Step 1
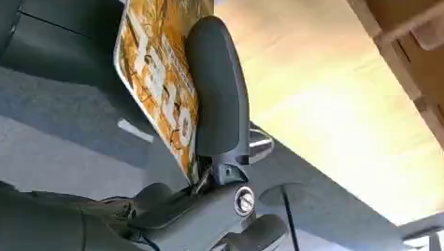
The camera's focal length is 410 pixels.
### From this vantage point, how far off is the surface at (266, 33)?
23.2 cm.

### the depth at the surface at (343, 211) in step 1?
262.5 cm.

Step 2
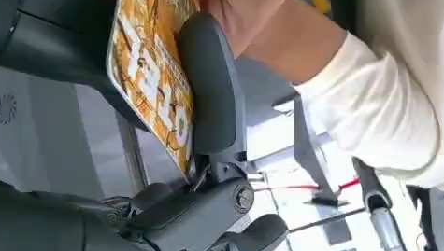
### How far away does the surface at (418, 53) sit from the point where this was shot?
56.1 cm.

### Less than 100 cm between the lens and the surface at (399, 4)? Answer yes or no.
Yes.

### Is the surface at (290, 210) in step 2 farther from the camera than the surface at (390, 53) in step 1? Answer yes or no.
Yes.

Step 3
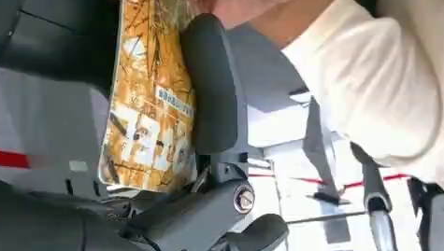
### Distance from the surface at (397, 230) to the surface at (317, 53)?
149.0 cm.

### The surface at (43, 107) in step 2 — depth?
111.1 cm.

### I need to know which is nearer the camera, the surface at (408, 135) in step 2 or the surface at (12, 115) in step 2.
The surface at (408, 135) in step 2.

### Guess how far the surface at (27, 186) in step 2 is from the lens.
105.3 cm.

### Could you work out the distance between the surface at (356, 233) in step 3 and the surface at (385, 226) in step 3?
410.5 cm.

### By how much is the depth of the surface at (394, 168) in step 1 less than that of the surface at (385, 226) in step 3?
126.0 cm.

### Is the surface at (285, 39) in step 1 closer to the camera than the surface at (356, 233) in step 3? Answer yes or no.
Yes.

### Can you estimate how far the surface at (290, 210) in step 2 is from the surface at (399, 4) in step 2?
556.5 cm.

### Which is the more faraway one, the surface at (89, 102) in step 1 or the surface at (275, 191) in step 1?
The surface at (275, 191) in step 1.

